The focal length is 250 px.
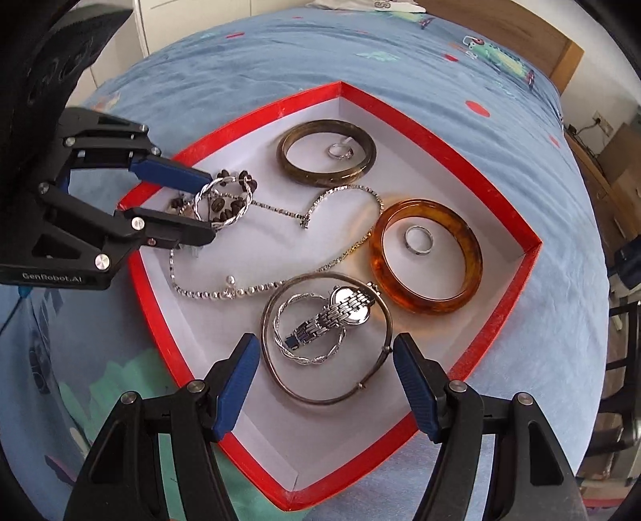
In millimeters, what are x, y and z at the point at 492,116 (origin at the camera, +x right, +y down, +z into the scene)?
(262, -246, 263)

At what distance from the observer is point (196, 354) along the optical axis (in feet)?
0.38

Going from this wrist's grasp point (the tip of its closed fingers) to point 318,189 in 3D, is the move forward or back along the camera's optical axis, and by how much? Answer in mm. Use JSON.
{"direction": "forward", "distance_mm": 32}

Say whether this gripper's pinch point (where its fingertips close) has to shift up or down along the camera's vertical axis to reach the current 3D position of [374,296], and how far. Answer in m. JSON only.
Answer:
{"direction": "up", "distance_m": 0.024}

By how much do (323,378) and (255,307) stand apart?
5.2cm

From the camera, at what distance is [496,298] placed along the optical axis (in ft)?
0.40

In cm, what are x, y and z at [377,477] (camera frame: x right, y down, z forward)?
(2.6, 10.4, 9.2)

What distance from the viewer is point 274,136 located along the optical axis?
17.6cm

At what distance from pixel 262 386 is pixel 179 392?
53 mm

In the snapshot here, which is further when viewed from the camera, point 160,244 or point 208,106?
point 208,106

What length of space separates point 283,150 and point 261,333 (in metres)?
0.13

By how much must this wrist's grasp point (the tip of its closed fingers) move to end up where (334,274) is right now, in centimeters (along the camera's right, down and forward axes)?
(0.3, -3.6, 0.7)

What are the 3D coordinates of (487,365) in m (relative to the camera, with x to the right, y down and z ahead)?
(0.094, 0.054, 0.115)

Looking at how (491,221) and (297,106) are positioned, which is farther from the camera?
(297,106)

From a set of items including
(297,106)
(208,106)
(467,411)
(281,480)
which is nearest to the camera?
(467,411)

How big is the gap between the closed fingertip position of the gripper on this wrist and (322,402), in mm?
33

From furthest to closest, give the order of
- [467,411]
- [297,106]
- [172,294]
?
[297,106], [172,294], [467,411]

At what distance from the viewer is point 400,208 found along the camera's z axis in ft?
0.48

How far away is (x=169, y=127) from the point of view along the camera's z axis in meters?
0.18

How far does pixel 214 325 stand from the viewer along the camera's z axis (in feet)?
0.41

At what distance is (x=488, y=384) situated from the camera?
0.11 metres

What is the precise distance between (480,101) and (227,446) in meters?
0.52

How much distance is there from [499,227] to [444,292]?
6.3 centimetres

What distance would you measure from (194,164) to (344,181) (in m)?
0.11

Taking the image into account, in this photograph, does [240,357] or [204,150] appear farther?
[204,150]

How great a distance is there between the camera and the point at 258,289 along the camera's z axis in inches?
5.20

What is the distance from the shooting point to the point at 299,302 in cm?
13.1
